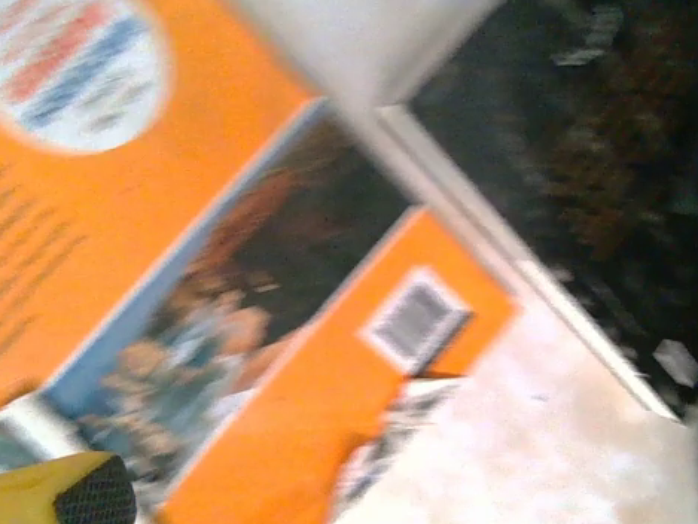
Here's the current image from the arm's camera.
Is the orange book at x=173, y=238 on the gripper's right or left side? Left.
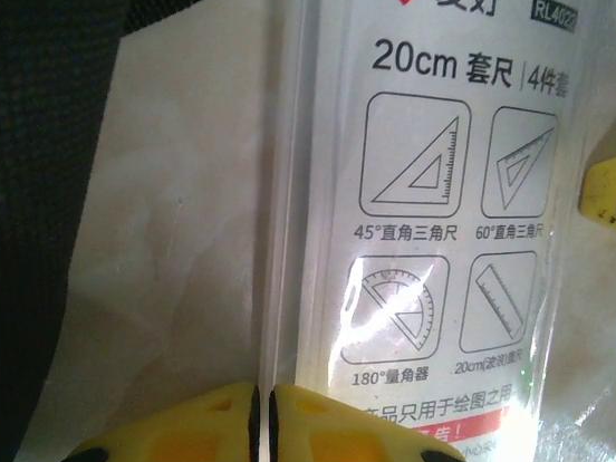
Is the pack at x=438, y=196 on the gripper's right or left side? Right.
